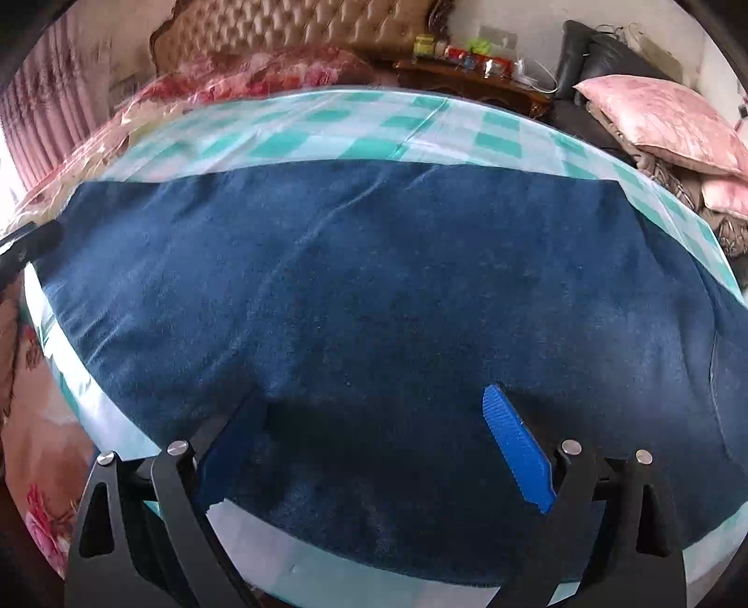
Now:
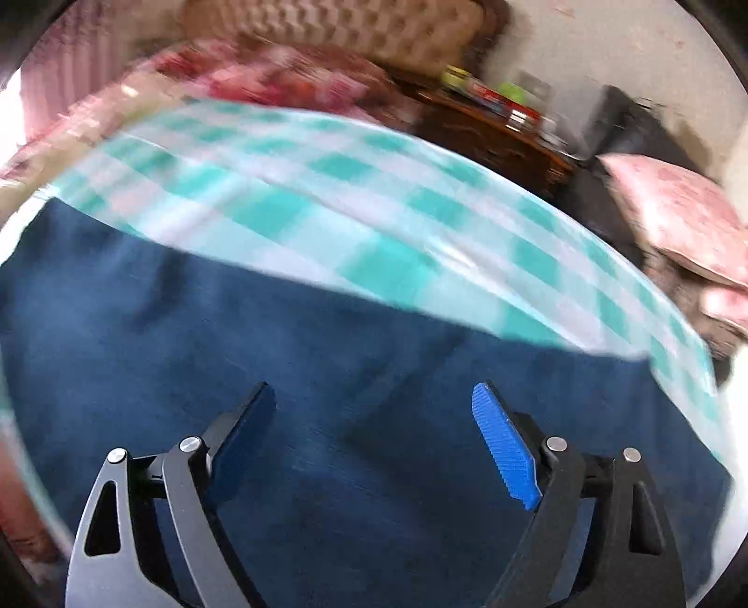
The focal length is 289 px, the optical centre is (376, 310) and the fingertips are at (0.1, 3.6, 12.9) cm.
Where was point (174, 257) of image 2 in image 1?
[207, 176]
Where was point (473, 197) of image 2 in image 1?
[440, 116]
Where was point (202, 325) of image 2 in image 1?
[230, 200]
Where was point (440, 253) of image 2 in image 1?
[411, 143]
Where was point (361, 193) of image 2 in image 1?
[345, 125]
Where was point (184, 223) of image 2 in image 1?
[212, 166]
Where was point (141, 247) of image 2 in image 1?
[180, 180]
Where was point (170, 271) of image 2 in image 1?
[204, 182]
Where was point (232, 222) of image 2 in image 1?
[248, 157]
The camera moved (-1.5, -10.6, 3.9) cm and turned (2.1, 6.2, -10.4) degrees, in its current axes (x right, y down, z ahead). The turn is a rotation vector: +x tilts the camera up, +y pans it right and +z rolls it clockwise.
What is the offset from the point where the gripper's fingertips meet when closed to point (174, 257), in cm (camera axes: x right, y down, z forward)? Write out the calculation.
In image 1: (207, 176)
Lens distortion: too large to triangulate
Estimated depth ≈ 16.1 cm
Right of the camera ≈ -13.9 cm
Down from the camera ≈ -3.6 cm
Offset = (right, down, depth) - fingertips = (-13.9, -3.6, 16.1) - (0.1, 3.6, 12.9) = (-14.0, -7.2, 3.2) cm
Between the fingers? no
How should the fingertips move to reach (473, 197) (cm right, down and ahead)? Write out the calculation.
In image 1: (440, 116)
Lens distortion: too large to triangulate
Estimated depth ≈ 30.5 cm
Right of the camera ≈ 11.3 cm
Down from the camera ≈ -13.2 cm
Offset = (right, down, depth) - fingertips = (11.3, -13.2, 30.5) - (0.1, 3.6, 12.9) = (11.2, -16.8, 17.6) cm
Between the fingers? no
